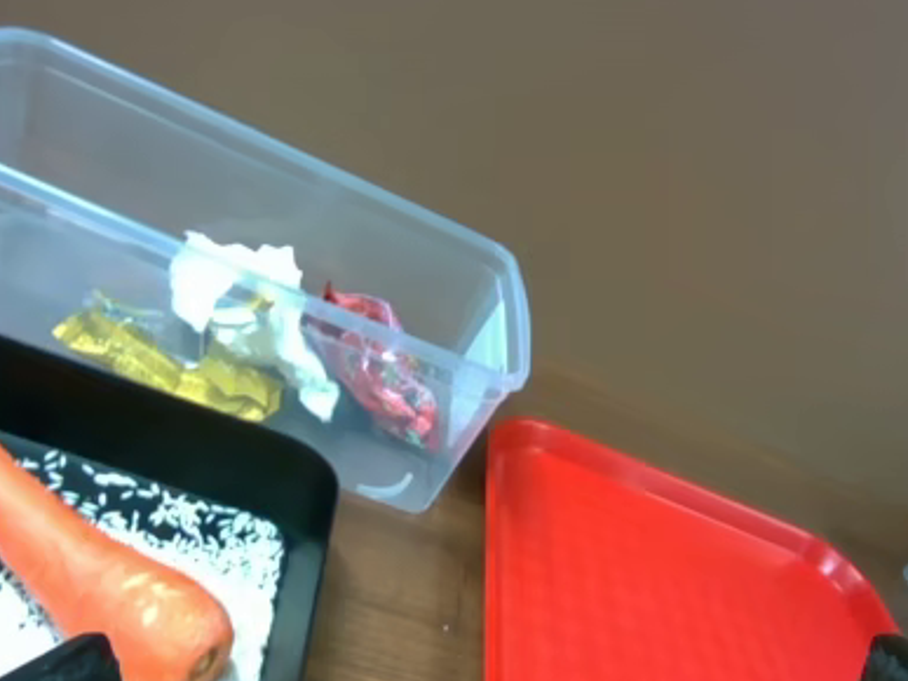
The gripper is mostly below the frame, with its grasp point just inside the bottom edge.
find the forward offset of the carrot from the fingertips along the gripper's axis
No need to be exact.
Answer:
0.12 m
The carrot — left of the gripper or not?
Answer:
yes
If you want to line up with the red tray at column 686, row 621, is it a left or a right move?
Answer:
right
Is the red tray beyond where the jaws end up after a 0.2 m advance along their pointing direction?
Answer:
yes
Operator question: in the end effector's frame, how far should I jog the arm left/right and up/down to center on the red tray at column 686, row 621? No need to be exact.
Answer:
0.11 m to the right, 0.22 m down
